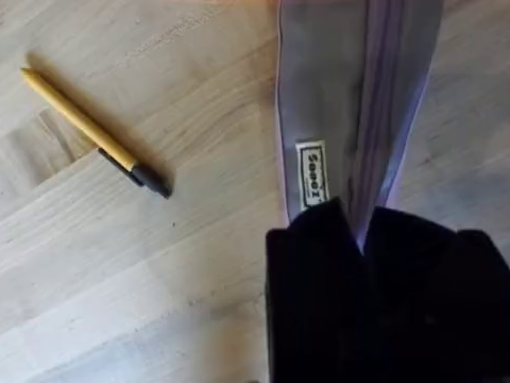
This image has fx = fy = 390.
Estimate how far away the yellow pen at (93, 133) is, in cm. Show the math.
True size ~ 14.7 cm
Edge pixels: (21, 72), (169, 197)
Apparent size = sqrt((169 - 21)**2 + (197 - 72)**2) = 194 px
Distance = focal length * true size / apparent size = 390 * 14.7 / 194 = 29.6 cm
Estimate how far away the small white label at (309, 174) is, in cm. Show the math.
True size ~ 1.4 cm
Edge pixels: (298, 176), (326, 173)
Apparent size = sqrt((326 - 298)**2 + (176 - 173)**2) = 28 px
Distance = focal length * true size / apparent size = 390 * 1.4 / 28 = 19.5 cm
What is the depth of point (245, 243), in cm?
28.6
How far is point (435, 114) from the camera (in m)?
0.252
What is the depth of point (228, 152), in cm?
27.9
